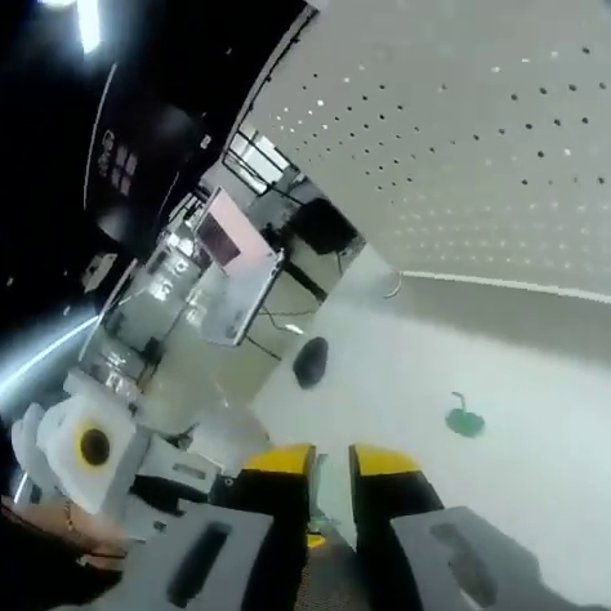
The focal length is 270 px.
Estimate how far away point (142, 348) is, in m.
4.913
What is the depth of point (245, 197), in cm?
518.7
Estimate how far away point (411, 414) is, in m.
0.305
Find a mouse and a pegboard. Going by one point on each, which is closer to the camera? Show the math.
Mouse: pixel (312, 360), depth: about 48.2 cm
Pegboard: pixel (507, 142), depth: about 15.3 cm
Comparison: 15.3 < 48.2
Answer: pegboard
